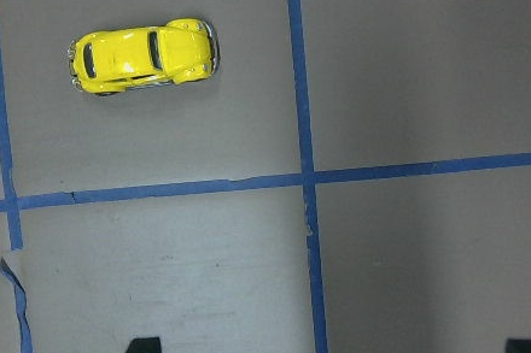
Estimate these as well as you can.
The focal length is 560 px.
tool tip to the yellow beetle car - 0.318 m
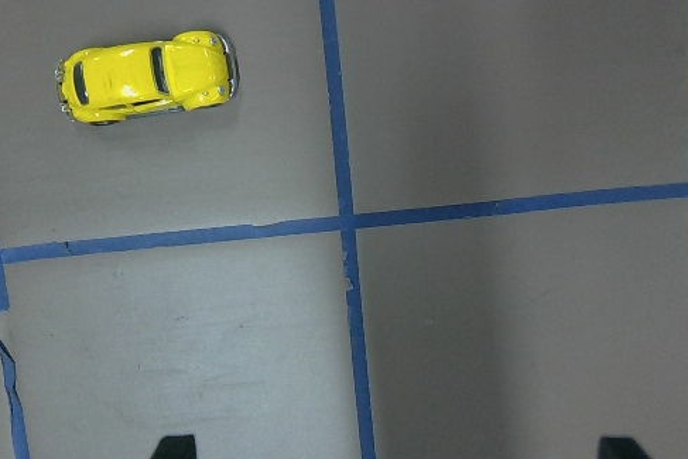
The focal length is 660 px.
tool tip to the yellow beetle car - 0.317 m
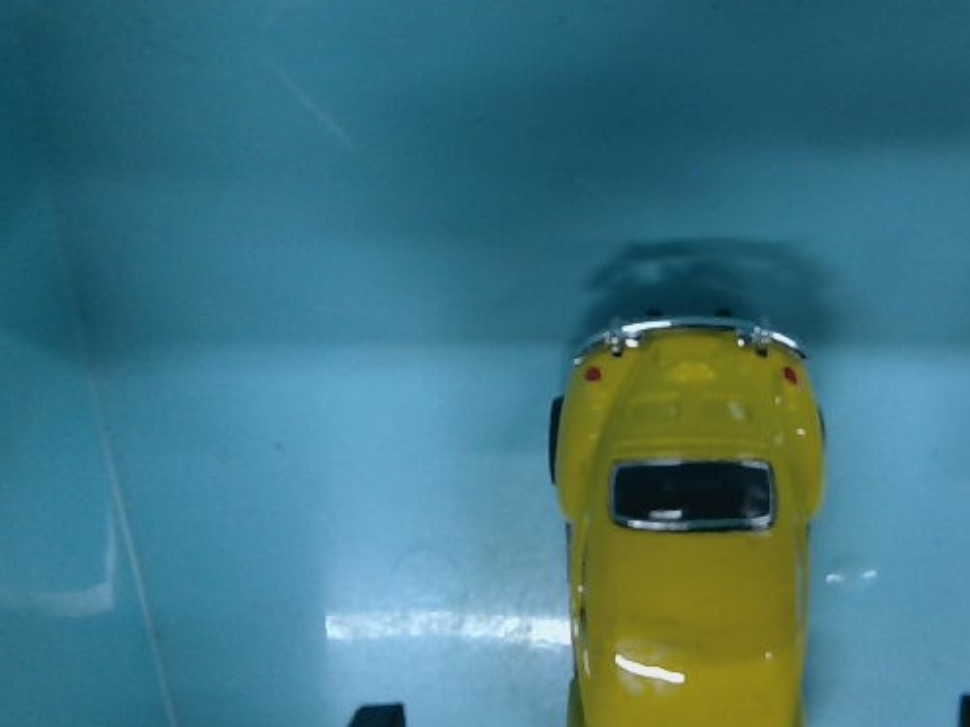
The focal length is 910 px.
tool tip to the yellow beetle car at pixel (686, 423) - 0.055 m
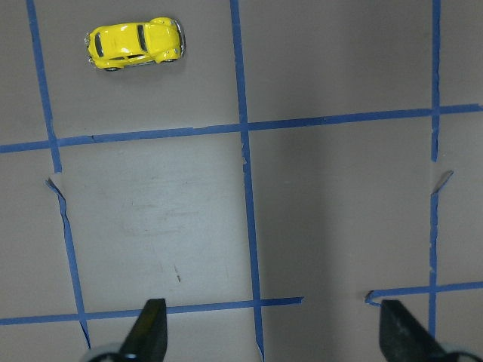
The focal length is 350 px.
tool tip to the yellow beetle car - 0.349 m
